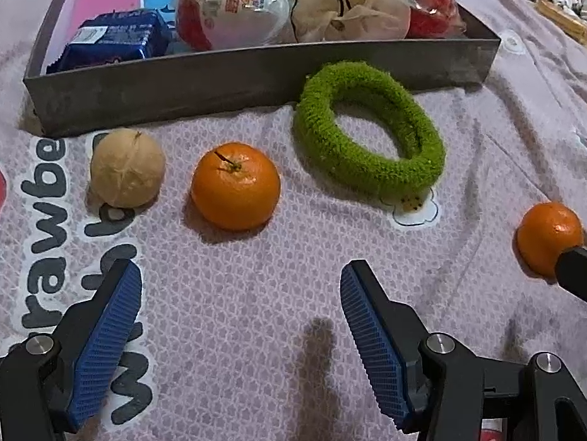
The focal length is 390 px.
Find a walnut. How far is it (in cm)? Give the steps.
Location: (127, 167)
Endpoints: (124, 209), (130, 129)
Size in pixels = √((130 - 124)² + (209 - 129)²) = 80 px
Real size ≈ 3.4 cm
Depth = focal length × real size / size in pixels = 390 × 3.4 / 80 = 16.6 cm
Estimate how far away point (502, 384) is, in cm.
6.1
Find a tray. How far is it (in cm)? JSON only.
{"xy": [250, 85], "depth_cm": 20.2}
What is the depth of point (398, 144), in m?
0.199
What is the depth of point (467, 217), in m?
0.172
